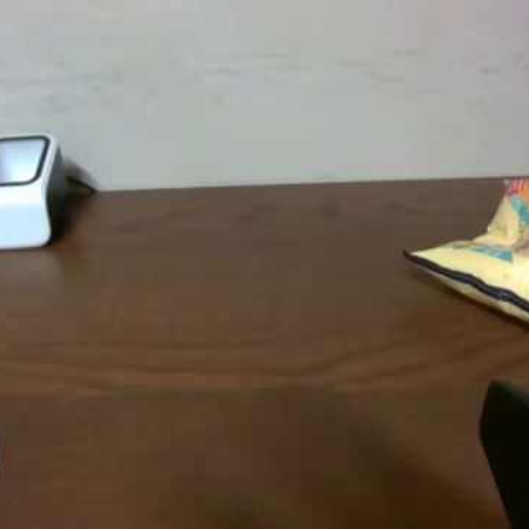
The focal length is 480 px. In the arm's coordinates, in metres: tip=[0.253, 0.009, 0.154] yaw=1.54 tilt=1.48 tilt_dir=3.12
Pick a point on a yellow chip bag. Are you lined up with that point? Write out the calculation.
Yellow chip bag: at (517, 269)
Where the gripper would land, going straight down: below the picture
Gap right in the picture ≈ 0.203 m
Gap up in the picture ≈ 0.229 m
Picture right, in the arm's axes = (cos(yaw), sin(yaw)) = (cos(1.54), sin(1.54)) = (0.031, 1.000)
Picture up, in the arm's axes = (-sin(yaw), cos(yaw)) = (-1.000, 0.031)
Move = gap right * picture right + gap up * picture up = 0.203 * (0.031, 1.000) + 0.229 * (-1.000, 0.031) = (-0.223, 0.210) m
New position = tip + move = (0.253, 0.009) + (-0.223, 0.210) = (0.030, 0.219) m
Distance to move = sqrt((-0.223)^2 + 0.210^2) = 0.306 m
Lined up (within 0.02 m)? 0.306 >= 0.02, so no
